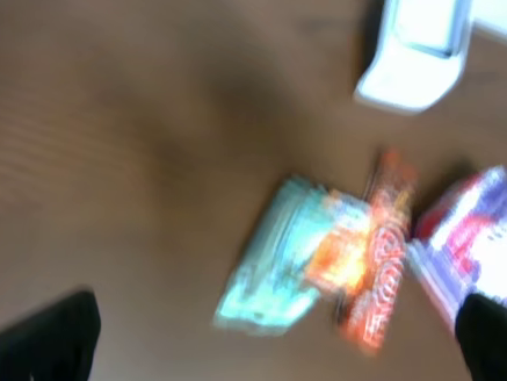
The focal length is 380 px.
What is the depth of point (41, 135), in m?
0.291
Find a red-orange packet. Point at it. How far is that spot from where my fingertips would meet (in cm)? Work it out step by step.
Where the fingertips would meet: at (272, 310), depth ≈ 9.5 cm
Red-orange packet: at (367, 310), depth ≈ 31.4 cm
Ahead = object depth - fingertip depth = 31.4 - 9.5 = 21.9 cm
Right of the fingertips ≈ 7.7 cm
Down from the fingertips ≈ 7.8 cm
Straight-line distance = √(ahead² + right² + down²) = √(21.9² + 7.7² + 7.8²) = 24.5 cm
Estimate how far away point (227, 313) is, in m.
0.298
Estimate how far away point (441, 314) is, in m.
0.361
